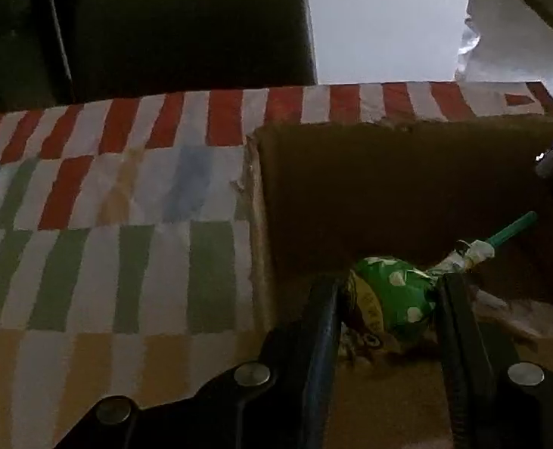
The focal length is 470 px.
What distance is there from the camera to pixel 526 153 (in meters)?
0.269

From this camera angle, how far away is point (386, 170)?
27.6 centimetres

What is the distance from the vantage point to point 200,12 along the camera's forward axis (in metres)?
0.618

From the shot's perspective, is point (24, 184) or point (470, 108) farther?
point (470, 108)

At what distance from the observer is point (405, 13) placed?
124.4cm

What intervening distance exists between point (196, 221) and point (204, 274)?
0.198 ft

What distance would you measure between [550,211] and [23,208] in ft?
1.646

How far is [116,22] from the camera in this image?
2.026ft

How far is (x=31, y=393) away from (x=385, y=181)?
31.2cm

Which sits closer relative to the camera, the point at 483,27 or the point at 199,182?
the point at 199,182

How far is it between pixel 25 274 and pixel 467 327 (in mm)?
409

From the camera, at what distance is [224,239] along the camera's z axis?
40.7cm

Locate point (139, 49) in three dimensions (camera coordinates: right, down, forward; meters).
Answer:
(-0.212, -0.246, 0.631)

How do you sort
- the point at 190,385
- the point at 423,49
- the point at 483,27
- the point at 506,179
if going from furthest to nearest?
the point at 483,27 > the point at 423,49 > the point at 190,385 > the point at 506,179

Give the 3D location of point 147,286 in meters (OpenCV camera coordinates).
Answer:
(-0.109, 0.052, 0.378)

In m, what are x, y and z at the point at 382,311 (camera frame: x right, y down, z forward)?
(0.025, 0.022, 0.111)

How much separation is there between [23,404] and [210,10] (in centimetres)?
54.9

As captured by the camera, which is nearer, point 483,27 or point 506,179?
point 506,179

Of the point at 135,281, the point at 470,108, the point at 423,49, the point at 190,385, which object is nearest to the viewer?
the point at 190,385

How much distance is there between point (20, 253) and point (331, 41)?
1.152 m

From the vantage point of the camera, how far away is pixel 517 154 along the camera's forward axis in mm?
268

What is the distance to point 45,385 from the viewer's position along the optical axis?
0.319m

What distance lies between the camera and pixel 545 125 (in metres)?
0.254
